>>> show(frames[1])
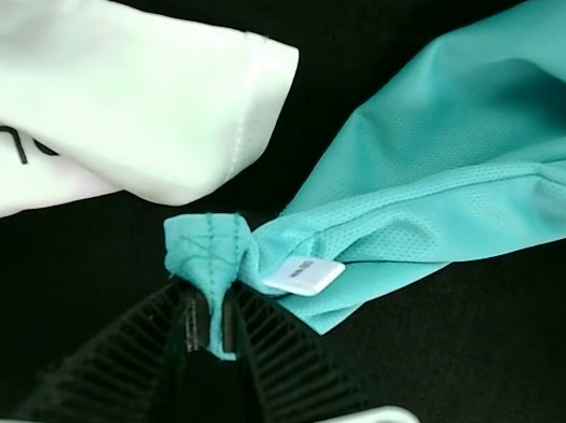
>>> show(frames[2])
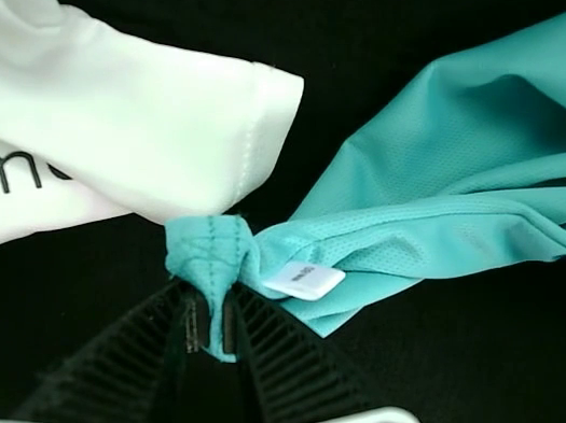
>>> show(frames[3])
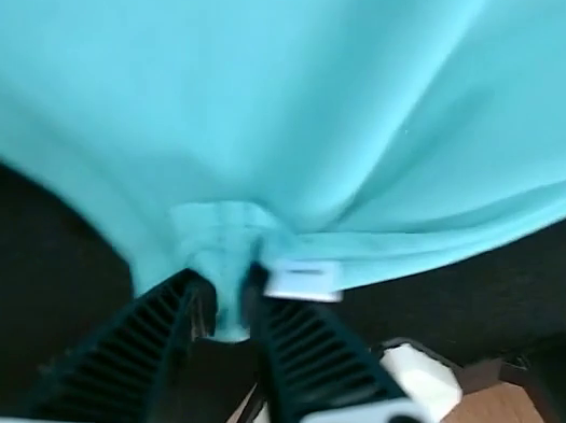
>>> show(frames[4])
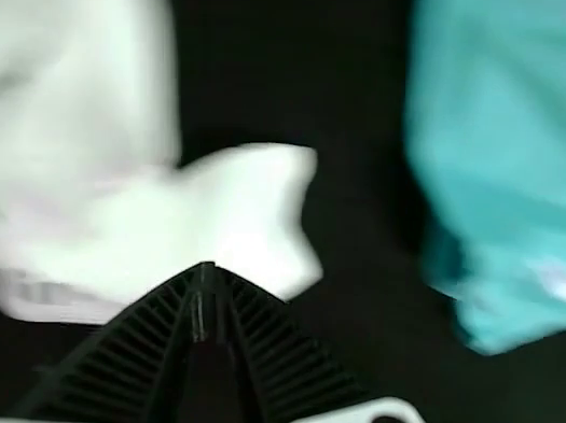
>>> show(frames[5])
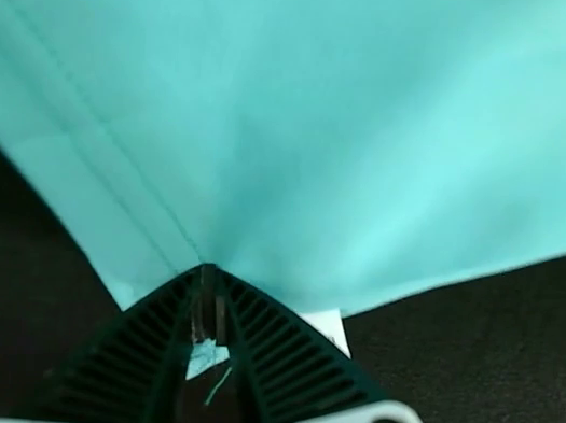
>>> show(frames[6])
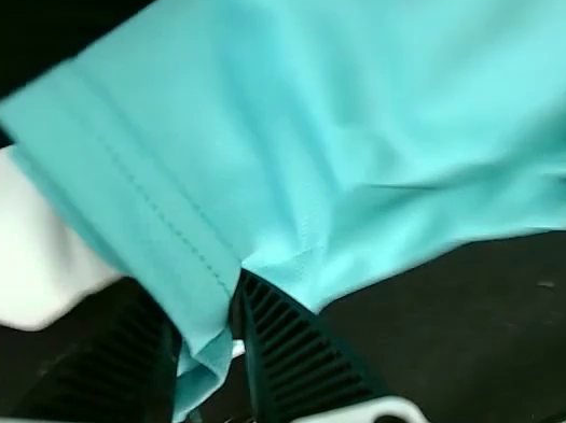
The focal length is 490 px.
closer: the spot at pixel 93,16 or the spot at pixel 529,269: the spot at pixel 93,16
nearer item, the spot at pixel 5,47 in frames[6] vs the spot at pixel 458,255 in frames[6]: the spot at pixel 5,47 in frames[6]
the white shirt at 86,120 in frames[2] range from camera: 0.16 metres
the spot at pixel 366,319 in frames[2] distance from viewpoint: 0.20 metres
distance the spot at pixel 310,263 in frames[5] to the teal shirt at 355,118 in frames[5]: 0.04 metres
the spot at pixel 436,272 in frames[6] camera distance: 0.24 metres
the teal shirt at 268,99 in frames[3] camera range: 0.12 metres
